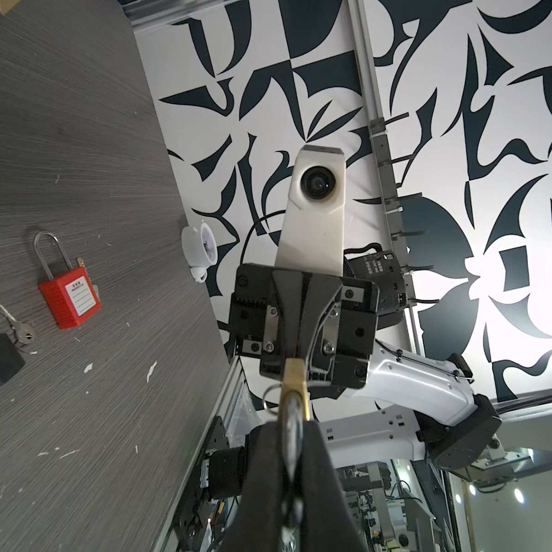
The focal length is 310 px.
Viewing the camera frame correctly, on which side of the gripper is the red padlock, right or left?
=> left
Relative to the red padlock, which way, left or right in the camera view, is the gripper's sideways misalignment?
=> right
Splitting the image down the middle and listing items per half, on which half's list, right or left, does the silver key at (x=24, y=330) not appear?
=> right
